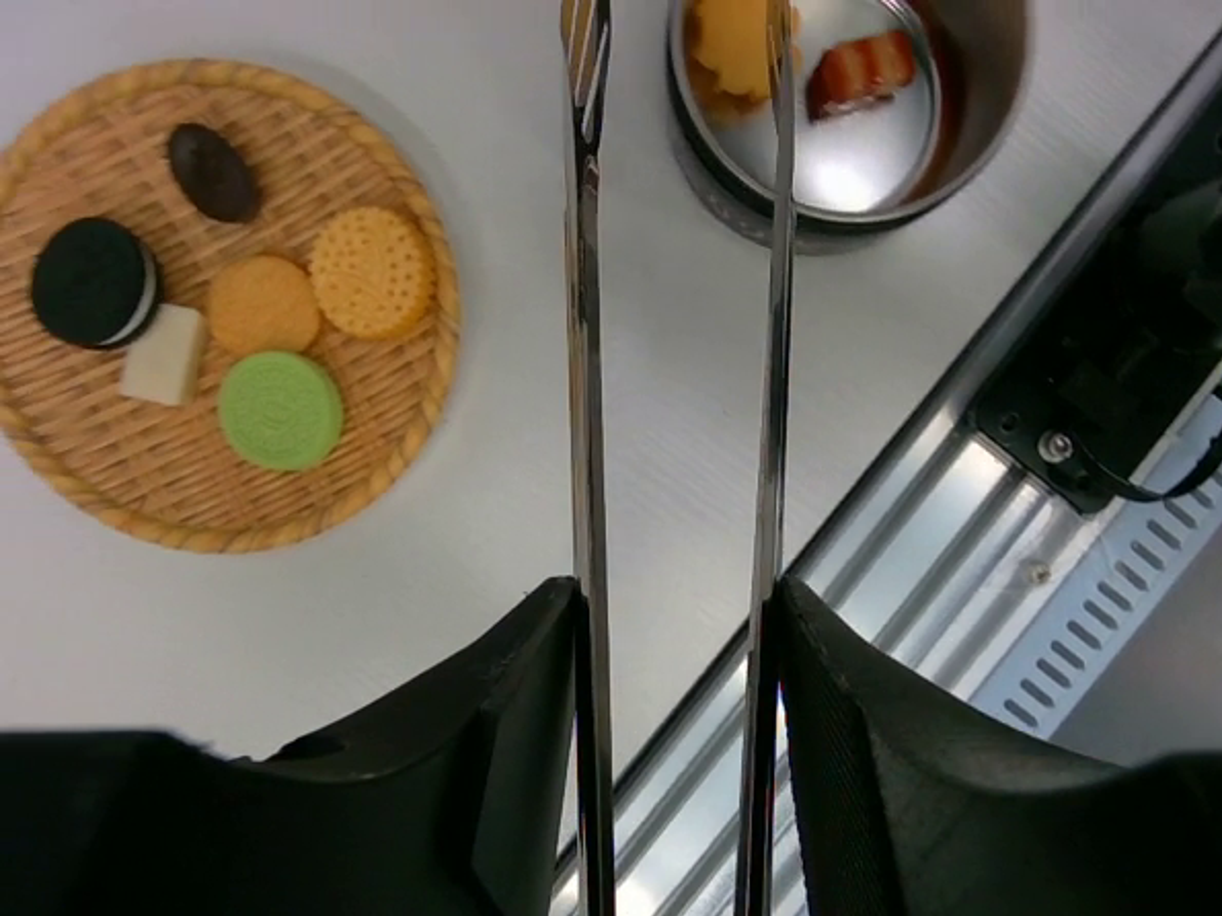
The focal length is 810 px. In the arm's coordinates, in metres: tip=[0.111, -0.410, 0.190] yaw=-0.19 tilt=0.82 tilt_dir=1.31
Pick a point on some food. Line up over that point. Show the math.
Food: at (372, 261)
Where the gripper would land: (644, 516)
Gap right in the picture ≈ -0.098 m
Gap up in the picture ≈ 0.095 m
Picture right, in the arm's axes = (cos(yaw), sin(yaw)) = (cos(-0.19), sin(-0.19)) = (0.982, -0.189)
Picture up, in the arm's axes = (-sin(yaw), cos(yaw)) = (0.189, 0.982)
Move = gap right × picture right + gap up × picture up = -0.098 × (0.982, -0.189) + 0.095 × (0.189, 0.982) = (-0.078, 0.112) m
Target = tip + move = (0.111, -0.410) + (-0.078, 0.112) = (0.033, -0.298) m
Length of the move = √((-0.078)² + 0.112²) = 0.136 m
Already lined up (within 0.02 m)? 0.136 ≥ 0.02, so no
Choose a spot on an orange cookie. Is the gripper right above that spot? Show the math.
Orange cookie: at (261, 307)
Where the gripper would land: (644, 516)
Gap right in the picture ≈ -0.143 m
Gap up in the picture ≈ 0.081 m
Picture right, in the arm's axes = (cos(yaw), sin(yaw)) = (cos(-0.19), sin(-0.19)) = (0.982, -0.189)
Picture up, in the arm's axes = (-sin(yaw), cos(yaw)) = (0.189, 0.982)
Move = gap right × picture right + gap up × picture up = -0.143 × (0.982, -0.189) + 0.081 × (0.189, 0.982) = (-0.125, 0.107) m
Target = tip + move = (0.111, -0.410) + (-0.125, 0.107) = (-0.014, -0.303) m
Length of the move = √((-0.125)² + 0.107²) = 0.165 m
Lined up (within 0.02 m)? 0.165 ≥ 0.02, so no
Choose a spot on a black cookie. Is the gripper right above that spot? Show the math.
Black cookie: at (93, 276)
Where the gripper would land: (644, 516)
Gap right in the picture ≈ -0.194 m
Gap up in the picture ≈ 0.090 m
Picture right, in the arm's axes = (cos(yaw), sin(yaw)) = (cos(-0.19), sin(-0.19)) = (0.982, -0.189)
Picture up, in the arm's axes = (-sin(yaw), cos(yaw)) = (0.189, 0.982)
Move = gap right × picture right + gap up × picture up = -0.194 × (0.982, -0.189) + 0.090 × (0.189, 0.982) = (-0.173, 0.125) m
Target = tip + move = (0.111, -0.410) + (-0.173, 0.125) = (-0.062, -0.285) m
Length of the move = √((-0.173)² + 0.125²) = 0.213 m
Lined up (within 0.02 m)? 0.213 ≥ 0.02, so no
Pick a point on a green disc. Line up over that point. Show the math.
Green disc: at (280, 401)
Where the gripper would land: (644, 516)
Gap right in the picture ≈ -0.134 m
Gap up in the picture ≈ 0.046 m
Picture right, in the arm's axes = (cos(yaw), sin(yaw)) = (cos(-0.19), sin(-0.19)) = (0.982, -0.189)
Picture up, in the arm's axes = (-sin(yaw), cos(yaw)) = (0.189, 0.982)
Move = gap right × picture right + gap up × picture up = -0.134 × (0.982, -0.189) + 0.046 × (0.189, 0.982) = (-0.123, 0.070) m
Target = tip + move = (0.111, -0.410) + (-0.123, 0.070) = (-0.012, -0.340) m
Length of the move = √((-0.123)² + 0.070²) = 0.142 m
Already lined up (within 0.02 m)? 0.142 ≥ 0.02, so no
